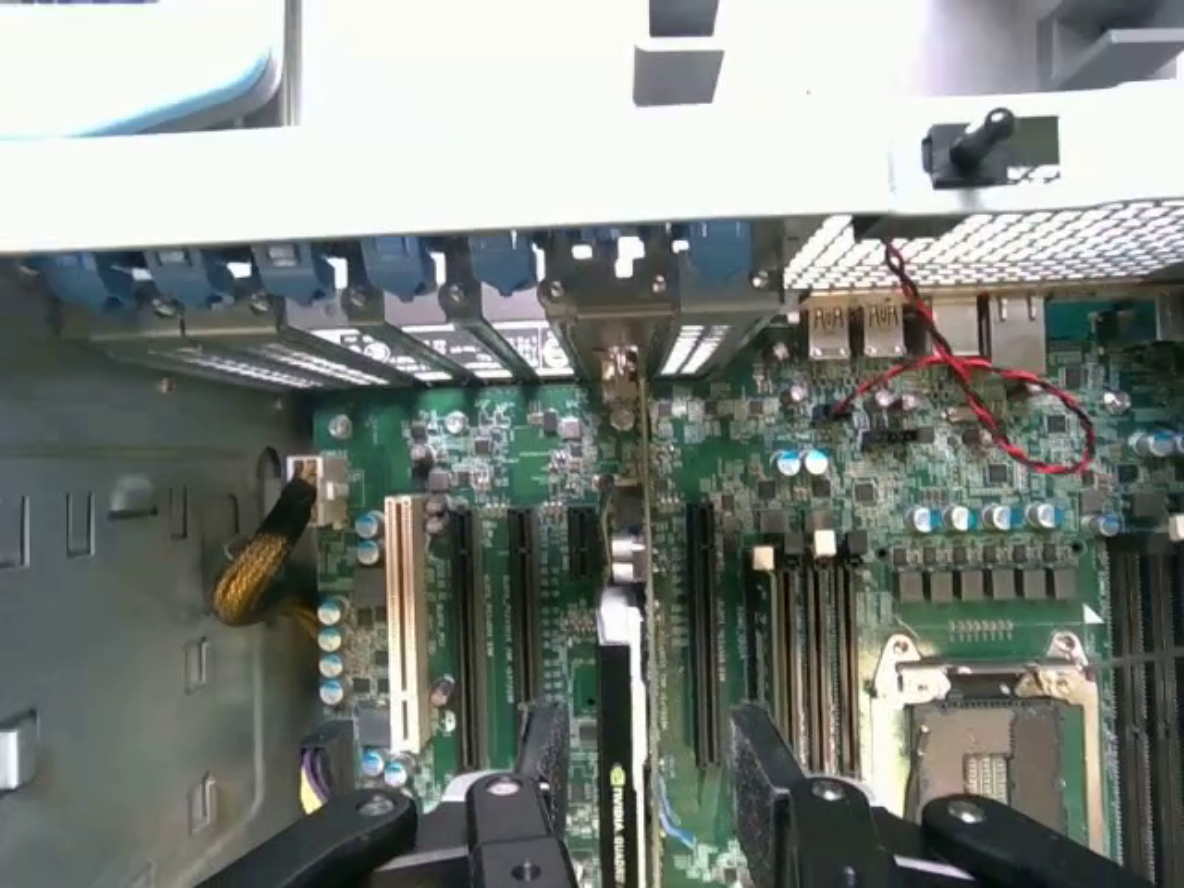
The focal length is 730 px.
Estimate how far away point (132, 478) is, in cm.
17.6
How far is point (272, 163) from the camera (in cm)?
10.6
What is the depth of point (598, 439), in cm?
25.8
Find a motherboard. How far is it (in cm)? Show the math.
Location: (927, 600)
Endpoints: (319, 611), (1171, 584)
Apparent span = sqrt((1171 - 319)**2 + (611 - 584)**2) = 852 px
Actual span ~ 29.2 cm
Depth = focal length * actual span / apparent span = 730 * 29.2 / 852 = 25.0 cm
